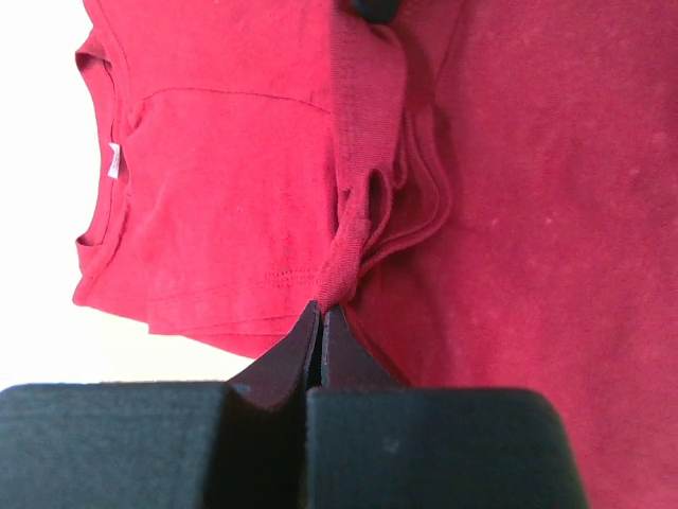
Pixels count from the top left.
Along the camera's viewing axis, the point at (x=267, y=148) is 25 cm out.
Between the point at (x=0, y=325) and the point at (x=652, y=180), the one that lies farther from the camera is the point at (x=0, y=325).
From the lens, the point at (x=17, y=379) is about 33 cm away.
